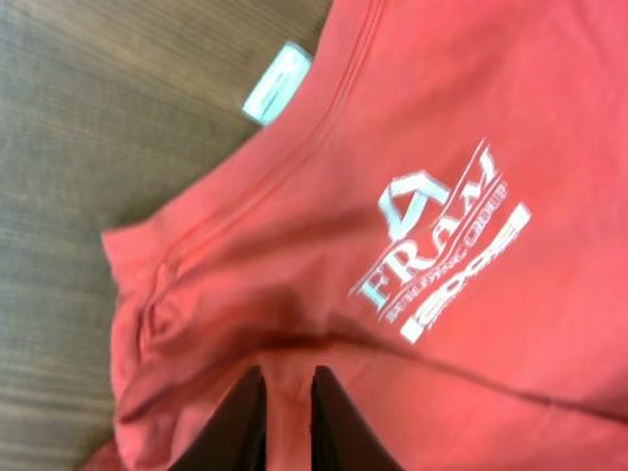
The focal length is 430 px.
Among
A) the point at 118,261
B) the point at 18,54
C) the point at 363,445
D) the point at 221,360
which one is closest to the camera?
the point at 363,445

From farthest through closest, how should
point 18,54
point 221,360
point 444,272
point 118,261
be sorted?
point 444,272 → point 221,360 → point 118,261 → point 18,54

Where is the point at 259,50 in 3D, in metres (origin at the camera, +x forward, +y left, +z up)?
(0.174, 0.023, 0.077)

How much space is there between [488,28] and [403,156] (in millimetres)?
78

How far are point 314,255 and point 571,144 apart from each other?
0.17 meters

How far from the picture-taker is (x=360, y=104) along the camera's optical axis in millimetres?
197

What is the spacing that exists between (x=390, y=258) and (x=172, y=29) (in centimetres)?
14.6

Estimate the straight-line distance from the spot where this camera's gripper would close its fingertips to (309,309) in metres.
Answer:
0.12

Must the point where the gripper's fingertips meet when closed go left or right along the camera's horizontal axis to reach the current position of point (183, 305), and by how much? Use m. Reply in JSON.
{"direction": "left", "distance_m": 0.051}

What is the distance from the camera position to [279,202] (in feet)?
0.63

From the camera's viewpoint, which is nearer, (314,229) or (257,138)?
(257,138)

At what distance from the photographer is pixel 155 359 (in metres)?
0.18

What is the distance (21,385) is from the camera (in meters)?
0.17

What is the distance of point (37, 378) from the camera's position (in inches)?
6.66

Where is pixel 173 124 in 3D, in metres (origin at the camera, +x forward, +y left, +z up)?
(0.167, 0.056, 0.044)

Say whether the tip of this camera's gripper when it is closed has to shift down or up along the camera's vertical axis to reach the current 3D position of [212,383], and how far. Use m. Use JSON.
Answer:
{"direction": "down", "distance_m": 0.035}

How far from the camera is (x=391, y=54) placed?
198 mm

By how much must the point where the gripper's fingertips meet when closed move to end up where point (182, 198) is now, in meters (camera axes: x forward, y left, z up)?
(0.080, 0.049, 0.049)

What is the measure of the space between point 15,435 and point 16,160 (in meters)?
0.12

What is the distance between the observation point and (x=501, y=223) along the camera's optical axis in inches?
9.85

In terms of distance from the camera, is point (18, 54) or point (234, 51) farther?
point (234, 51)

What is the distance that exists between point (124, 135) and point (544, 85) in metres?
0.22

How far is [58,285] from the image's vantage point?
16.4 cm

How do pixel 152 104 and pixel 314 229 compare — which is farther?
pixel 314 229

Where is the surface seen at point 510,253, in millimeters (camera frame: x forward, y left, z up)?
(263, -119, -11)

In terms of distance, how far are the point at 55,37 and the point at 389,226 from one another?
0.535ft

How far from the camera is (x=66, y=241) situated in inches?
6.34
